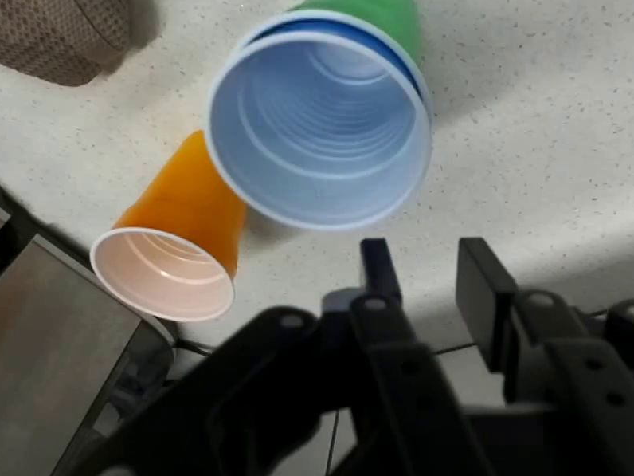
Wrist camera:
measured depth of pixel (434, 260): 48.9 centimeters
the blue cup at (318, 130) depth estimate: 29.7 centimeters
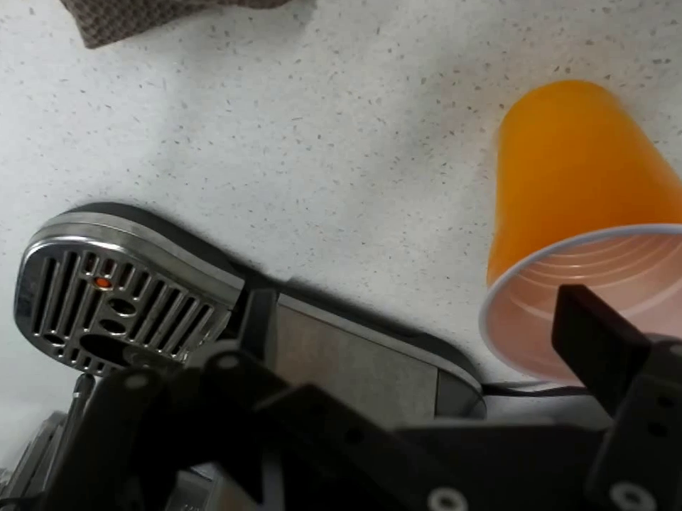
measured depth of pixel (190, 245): 35.0 centimeters
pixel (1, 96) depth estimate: 28.4 centimeters
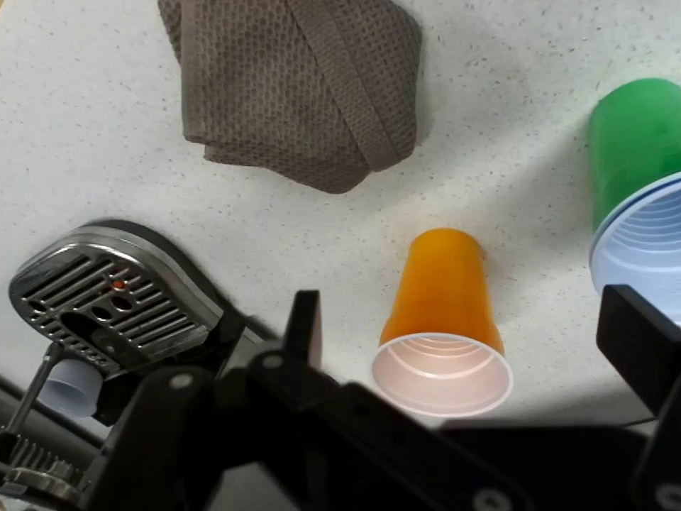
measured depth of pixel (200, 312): 46.3 centimeters
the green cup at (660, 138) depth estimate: 24.0 centimeters
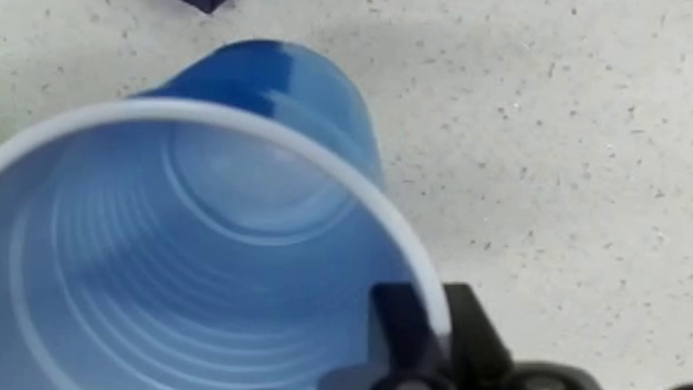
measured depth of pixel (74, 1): 37.8 centimeters
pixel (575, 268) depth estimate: 42.6 centimeters
